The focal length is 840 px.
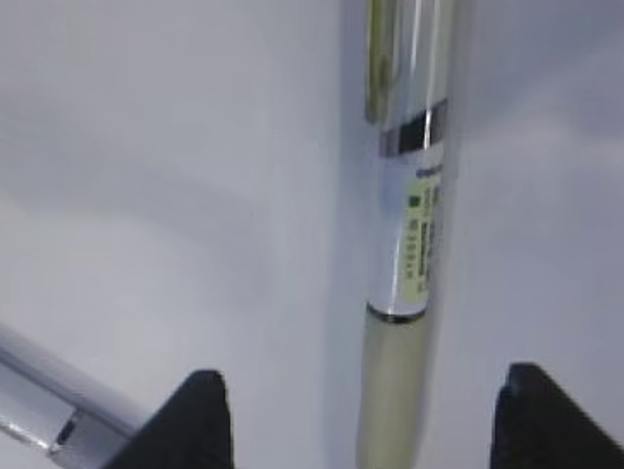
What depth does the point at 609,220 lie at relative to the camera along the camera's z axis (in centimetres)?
15.6

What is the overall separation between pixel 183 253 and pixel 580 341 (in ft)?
0.268

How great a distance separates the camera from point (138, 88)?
0.160 metres

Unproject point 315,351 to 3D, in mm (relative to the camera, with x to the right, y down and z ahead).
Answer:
(1, 24, 177)

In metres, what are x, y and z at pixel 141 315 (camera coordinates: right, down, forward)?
(-0.036, 0.017, 0.180)

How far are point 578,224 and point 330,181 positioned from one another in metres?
0.048

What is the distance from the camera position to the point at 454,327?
170 millimetres

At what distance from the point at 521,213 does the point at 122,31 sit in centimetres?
8.1

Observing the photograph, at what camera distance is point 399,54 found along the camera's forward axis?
143 millimetres

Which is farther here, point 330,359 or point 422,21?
point 330,359

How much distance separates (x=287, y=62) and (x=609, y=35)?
57 mm

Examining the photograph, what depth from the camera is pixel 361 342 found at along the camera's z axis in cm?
17.5

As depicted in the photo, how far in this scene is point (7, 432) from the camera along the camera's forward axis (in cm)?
18.4

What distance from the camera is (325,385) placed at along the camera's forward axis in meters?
0.181

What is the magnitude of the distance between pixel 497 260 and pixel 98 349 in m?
0.087

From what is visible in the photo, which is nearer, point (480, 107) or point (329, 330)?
point (480, 107)

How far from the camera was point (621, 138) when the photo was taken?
0.149 m

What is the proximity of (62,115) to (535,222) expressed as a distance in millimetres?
93

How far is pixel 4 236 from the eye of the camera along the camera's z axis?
178 millimetres

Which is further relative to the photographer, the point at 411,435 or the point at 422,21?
the point at 411,435

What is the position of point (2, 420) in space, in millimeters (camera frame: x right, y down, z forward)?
(-65, 39, 183)
